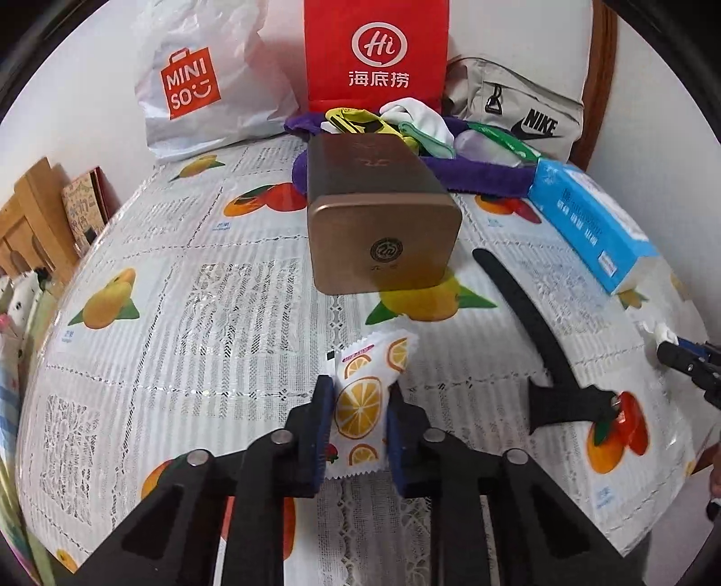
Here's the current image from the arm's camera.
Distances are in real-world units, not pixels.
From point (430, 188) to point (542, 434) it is 14.7 centimetres.
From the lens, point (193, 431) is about 11.3 centimetres away.
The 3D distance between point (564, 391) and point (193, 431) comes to 20.7 centimetres.
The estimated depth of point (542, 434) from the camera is 11.5 centimetres.
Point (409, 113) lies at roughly 28.9 centimetres from the camera.
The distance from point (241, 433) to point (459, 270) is 17.0 centimetres.
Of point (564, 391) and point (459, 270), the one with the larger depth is point (459, 270).
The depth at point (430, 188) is 13.3 centimetres.
